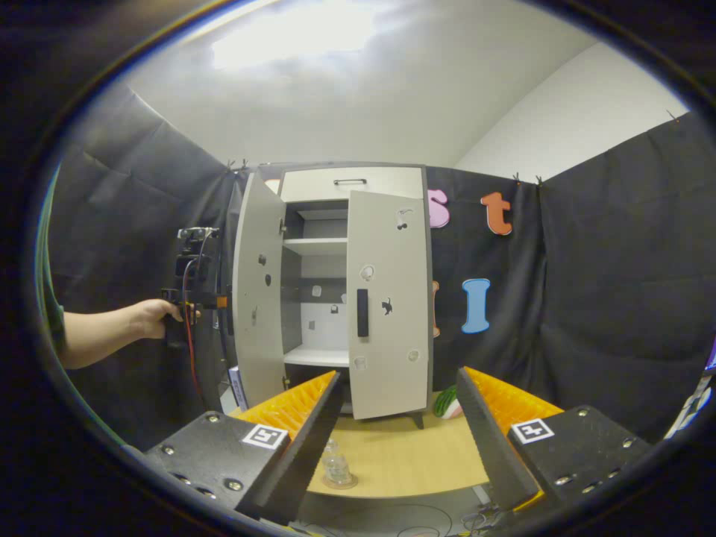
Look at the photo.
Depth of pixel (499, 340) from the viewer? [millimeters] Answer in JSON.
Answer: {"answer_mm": 1048}
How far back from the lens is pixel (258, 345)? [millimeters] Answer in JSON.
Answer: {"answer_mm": 568}
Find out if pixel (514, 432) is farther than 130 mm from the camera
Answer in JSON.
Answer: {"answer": false}
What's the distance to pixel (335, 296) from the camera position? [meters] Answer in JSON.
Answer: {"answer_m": 1.044}
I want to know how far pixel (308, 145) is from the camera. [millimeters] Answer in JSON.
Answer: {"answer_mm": 2366}
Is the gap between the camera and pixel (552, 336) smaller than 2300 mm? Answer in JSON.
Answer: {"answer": true}
